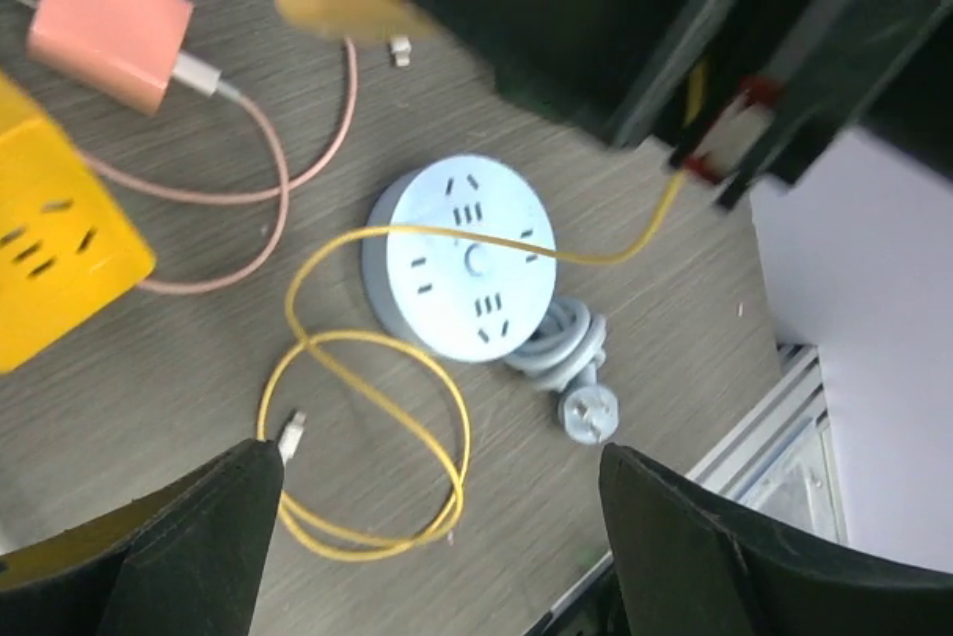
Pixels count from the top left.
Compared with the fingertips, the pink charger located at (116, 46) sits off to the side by 4in left.
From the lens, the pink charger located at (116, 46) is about 8in away.
